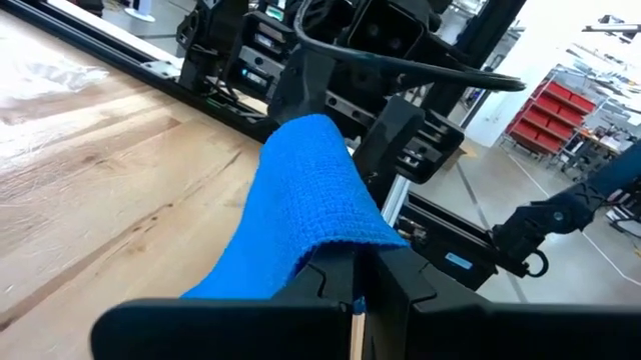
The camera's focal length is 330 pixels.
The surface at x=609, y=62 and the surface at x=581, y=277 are 11.2 ft apart.
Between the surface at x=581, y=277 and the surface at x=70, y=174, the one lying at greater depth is the surface at x=581, y=277.
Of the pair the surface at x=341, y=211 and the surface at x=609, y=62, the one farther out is the surface at x=609, y=62.
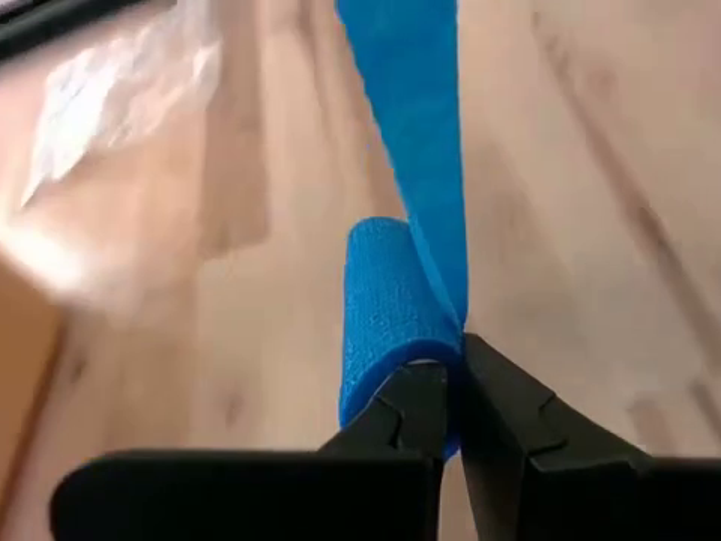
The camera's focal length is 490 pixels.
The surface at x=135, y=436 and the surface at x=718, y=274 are 0.9 ft apart.
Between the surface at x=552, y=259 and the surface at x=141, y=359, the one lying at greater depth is the surface at x=141, y=359.
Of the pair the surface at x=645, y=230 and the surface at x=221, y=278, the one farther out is the surface at x=221, y=278.
